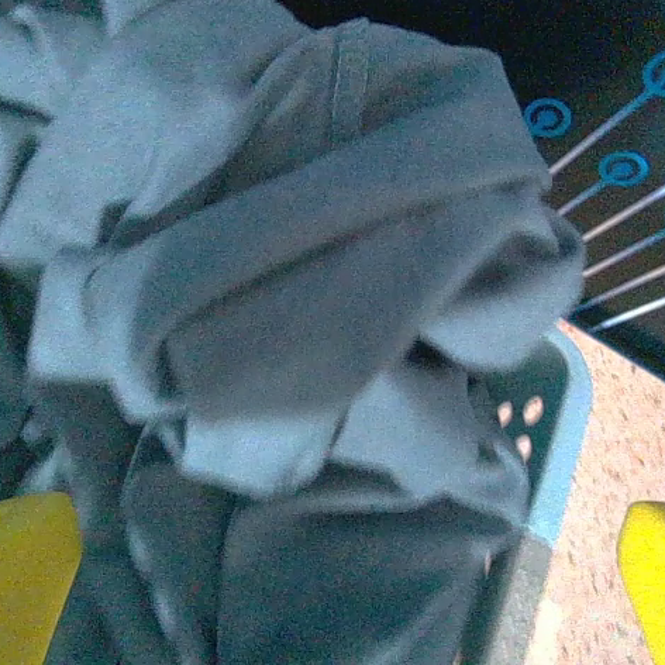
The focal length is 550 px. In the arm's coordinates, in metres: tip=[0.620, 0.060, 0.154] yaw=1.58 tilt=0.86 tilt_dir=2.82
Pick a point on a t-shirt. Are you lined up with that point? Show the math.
T-shirt: at (299, 258)
Where the gripper would land if lowered vertically: (265, 519)
Offset right in the picture ≈ -0.012 m (measured parallel to the ground, though from here the point appears right of the landing spot)
Offset up in the picture ≈ 0.044 m
Picture right, in the arm's axes = (cos(yaw), sin(yaw)) = (cos(1.58), sin(1.58)) = (-0.009, 1.000)
Picture up, in the arm's axes = (-sin(yaw), cos(yaw)) = (-1.000, -0.009)
Move = offset right × picture right + offset up × picture up = -0.012 × (-0.009, 1.000) + 0.044 × (-1.000, -0.009) = (-0.044, -0.012) m
Goal = tip + move = (0.620, 0.060) + (-0.044, -0.012) = (0.576, 0.048) m
Length of the move = √((-0.044)² + (-0.012)²) = 0.046 m
Lined up (within 0.02 m)? 0.046 ≥ 0.02, so no
